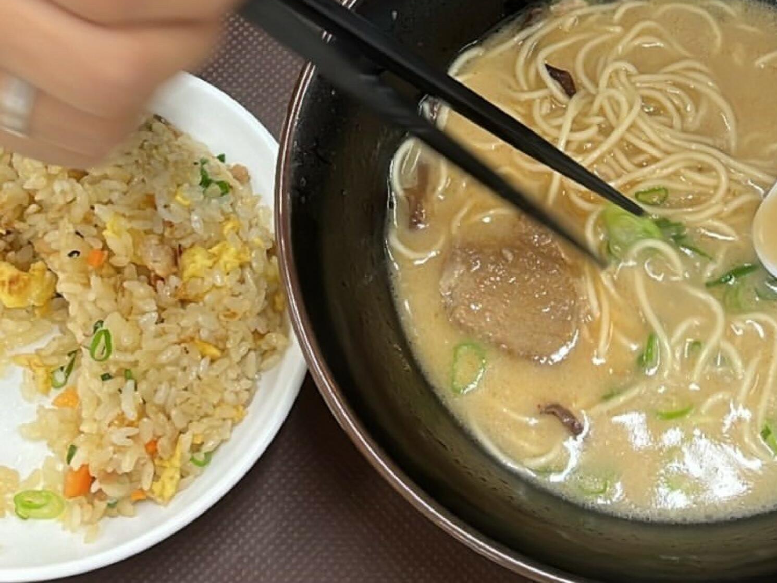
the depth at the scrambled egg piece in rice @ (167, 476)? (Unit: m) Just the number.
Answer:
0.417
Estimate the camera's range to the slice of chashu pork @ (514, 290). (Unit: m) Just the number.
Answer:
0.458
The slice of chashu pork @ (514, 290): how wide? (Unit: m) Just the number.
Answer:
0.038
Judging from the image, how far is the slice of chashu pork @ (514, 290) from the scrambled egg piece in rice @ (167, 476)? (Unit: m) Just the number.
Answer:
0.114
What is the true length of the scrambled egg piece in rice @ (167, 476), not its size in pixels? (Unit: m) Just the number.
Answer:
0.016
